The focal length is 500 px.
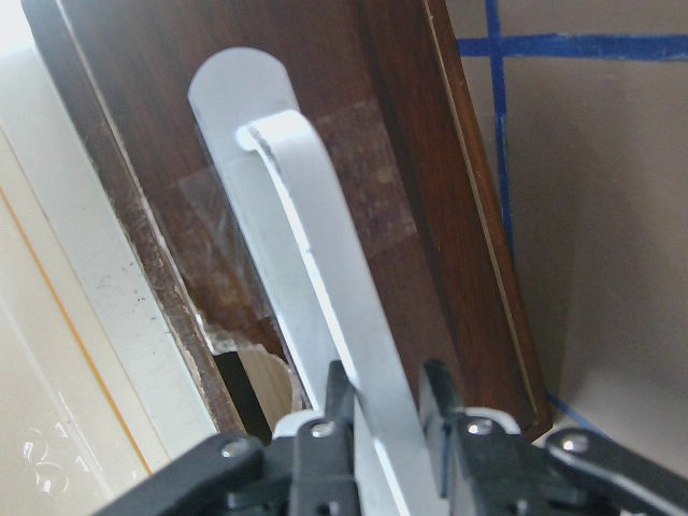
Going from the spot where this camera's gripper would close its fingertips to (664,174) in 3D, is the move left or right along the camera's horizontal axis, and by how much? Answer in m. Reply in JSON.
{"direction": "right", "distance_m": 0.117}

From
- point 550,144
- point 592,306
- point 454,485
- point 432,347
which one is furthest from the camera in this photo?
point 432,347

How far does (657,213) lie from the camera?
0.217m

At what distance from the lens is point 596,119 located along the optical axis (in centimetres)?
22.5

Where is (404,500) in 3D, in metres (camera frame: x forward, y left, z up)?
(0.142, -0.015, -0.069)

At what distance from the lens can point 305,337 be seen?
0.154 m

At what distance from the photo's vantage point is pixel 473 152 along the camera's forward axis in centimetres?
30.0

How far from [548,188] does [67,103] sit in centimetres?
23.9

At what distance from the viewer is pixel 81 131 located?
226 mm

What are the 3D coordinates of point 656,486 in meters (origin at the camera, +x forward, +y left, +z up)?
(0.089, -0.054, -0.041)

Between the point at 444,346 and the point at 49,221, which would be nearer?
the point at 49,221

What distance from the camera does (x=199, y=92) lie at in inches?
5.46

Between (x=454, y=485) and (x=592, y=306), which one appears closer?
(x=454, y=485)

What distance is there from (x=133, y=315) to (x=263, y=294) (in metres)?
0.114

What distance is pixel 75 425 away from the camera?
24.9cm

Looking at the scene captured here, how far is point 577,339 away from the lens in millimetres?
300

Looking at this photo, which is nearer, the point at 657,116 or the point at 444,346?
the point at 657,116

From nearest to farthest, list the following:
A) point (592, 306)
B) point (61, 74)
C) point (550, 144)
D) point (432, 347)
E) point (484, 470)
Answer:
point (484, 470)
point (61, 74)
point (550, 144)
point (592, 306)
point (432, 347)

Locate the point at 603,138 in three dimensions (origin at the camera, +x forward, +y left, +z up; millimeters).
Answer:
(226, -113, 53)

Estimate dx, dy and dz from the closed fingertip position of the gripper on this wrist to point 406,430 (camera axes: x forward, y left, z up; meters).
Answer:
(-0.019, -0.004, -0.010)

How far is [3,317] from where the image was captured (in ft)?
0.756

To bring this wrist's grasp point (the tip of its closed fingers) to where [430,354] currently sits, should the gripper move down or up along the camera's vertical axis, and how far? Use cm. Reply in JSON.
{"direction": "down", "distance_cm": 2.2}

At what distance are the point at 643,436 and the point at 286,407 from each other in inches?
7.98

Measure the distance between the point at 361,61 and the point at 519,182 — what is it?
0.112m

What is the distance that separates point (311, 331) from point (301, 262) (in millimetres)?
22

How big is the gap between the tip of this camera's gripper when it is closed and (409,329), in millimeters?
146

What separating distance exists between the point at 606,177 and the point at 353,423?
0.594ft
